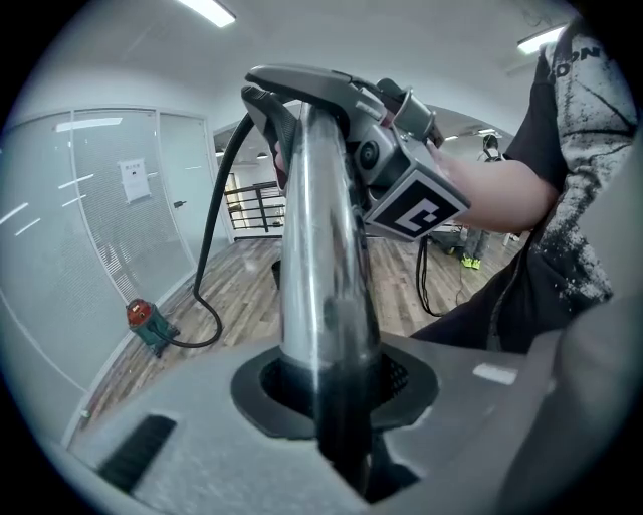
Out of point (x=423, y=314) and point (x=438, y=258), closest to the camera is point (x=423, y=314).
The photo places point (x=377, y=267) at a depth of 1.77 metres.
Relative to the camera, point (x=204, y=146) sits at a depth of 1.79 metres.
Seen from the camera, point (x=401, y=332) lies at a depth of 1.01 metres.
